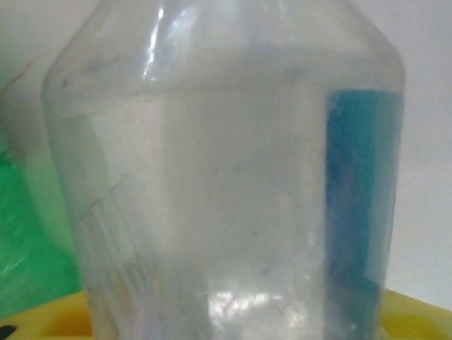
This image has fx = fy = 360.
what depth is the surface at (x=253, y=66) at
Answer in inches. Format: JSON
{"value_in": 4.9}
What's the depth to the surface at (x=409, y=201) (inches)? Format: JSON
{"value_in": 4.8}
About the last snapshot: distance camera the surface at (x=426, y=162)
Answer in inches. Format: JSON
{"value_in": 4.6}
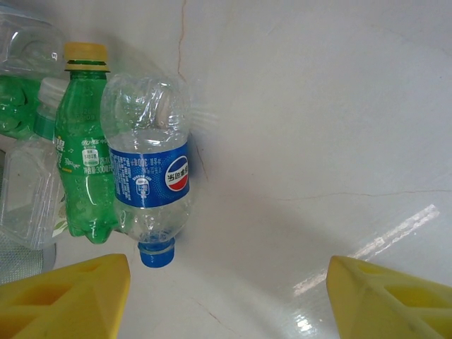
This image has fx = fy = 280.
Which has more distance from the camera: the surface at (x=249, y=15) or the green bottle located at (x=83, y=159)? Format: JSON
{"value": "green bottle located at (x=83, y=159)"}
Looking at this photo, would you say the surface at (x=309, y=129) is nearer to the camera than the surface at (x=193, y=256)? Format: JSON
{"value": true}
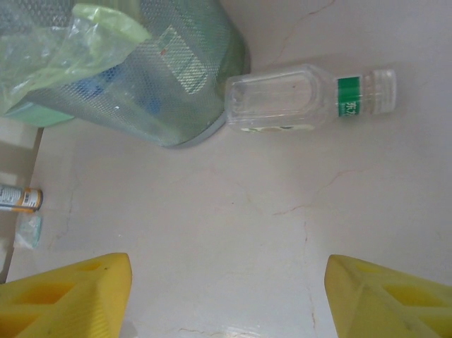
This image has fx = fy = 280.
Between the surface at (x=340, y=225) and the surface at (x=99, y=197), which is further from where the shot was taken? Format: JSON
{"value": "surface at (x=99, y=197)"}
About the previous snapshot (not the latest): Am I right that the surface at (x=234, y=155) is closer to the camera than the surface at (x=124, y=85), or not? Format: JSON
{"value": false}
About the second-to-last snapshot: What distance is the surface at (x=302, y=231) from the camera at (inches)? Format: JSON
{"value_in": 8.0}
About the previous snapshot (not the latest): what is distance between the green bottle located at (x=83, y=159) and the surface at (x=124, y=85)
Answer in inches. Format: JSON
{"value_in": 2.8}
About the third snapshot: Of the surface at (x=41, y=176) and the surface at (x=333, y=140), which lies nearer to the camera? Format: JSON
{"value": "surface at (x=333, y=140)"}
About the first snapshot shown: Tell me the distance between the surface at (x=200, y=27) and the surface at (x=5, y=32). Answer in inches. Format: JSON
{"value_in": 2.9}
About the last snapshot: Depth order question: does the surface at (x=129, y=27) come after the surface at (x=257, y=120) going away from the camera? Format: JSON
{"value": false}
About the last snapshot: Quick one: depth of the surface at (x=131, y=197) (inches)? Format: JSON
{"value_in": 17.6}
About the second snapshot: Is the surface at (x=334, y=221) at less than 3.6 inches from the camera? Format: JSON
{"value": false}
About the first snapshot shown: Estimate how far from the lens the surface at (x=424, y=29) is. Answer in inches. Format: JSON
{"value_in": 4.3}
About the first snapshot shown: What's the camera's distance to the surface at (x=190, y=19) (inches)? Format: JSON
{"value_in": 5.0}
